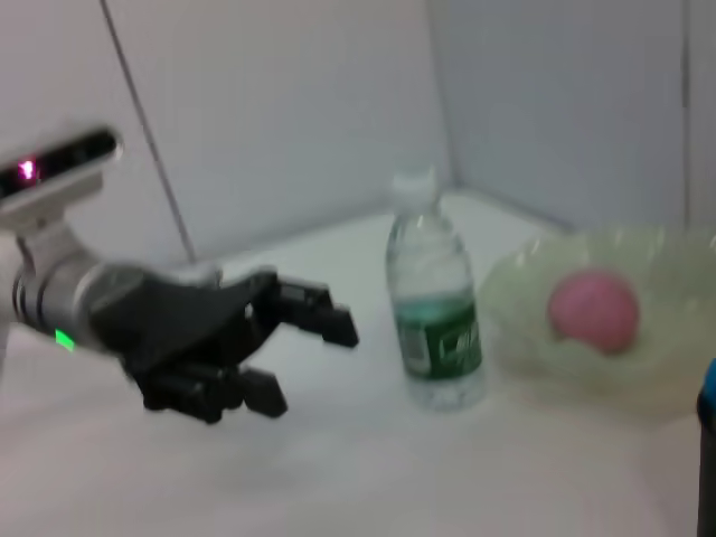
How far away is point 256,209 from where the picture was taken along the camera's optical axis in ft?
2.963

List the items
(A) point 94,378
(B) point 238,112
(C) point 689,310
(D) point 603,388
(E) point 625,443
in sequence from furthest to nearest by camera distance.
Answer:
1. (B) point 238,112
2. (A) point 94,378
3. (C) point 689,310
4. (D) point 603,388
5. (E) point 625,443

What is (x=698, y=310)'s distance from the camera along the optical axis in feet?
1.829

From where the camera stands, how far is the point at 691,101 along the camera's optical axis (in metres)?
0.548

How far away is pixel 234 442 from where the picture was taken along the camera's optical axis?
1.678ft

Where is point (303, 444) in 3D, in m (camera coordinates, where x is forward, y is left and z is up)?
(0.493, 0.045, -0.127)

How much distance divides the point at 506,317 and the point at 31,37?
59.9 cm

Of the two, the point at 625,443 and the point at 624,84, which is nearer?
the point at 625,443

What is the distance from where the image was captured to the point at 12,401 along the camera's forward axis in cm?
63.0

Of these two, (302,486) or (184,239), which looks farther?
(184,239)

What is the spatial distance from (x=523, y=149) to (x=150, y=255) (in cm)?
48.5

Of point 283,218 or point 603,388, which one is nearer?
point 603,388

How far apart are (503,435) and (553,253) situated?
0.198 metres

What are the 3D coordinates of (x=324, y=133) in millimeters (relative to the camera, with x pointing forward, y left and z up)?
(893, 53, 180)

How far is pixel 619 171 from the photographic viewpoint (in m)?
0.652

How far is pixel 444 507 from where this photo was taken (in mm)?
414

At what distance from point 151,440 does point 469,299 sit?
0.894ft

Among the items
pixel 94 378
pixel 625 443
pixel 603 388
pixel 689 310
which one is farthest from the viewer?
pixel 94 378

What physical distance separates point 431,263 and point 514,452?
0.136 m

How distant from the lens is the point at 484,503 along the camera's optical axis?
41.1cm

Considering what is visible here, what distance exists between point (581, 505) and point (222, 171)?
623 mm

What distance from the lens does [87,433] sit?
1.835 ft

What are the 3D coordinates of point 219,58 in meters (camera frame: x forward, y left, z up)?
(0.820, 0.175, 0.254)
